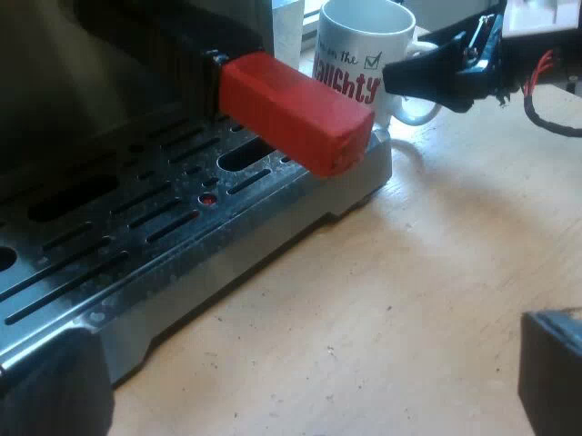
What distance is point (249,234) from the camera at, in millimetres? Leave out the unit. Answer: 325
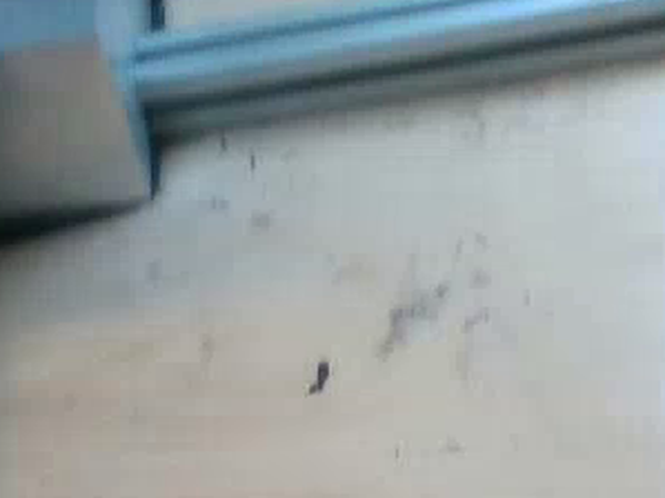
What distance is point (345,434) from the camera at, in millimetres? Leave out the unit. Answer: 432
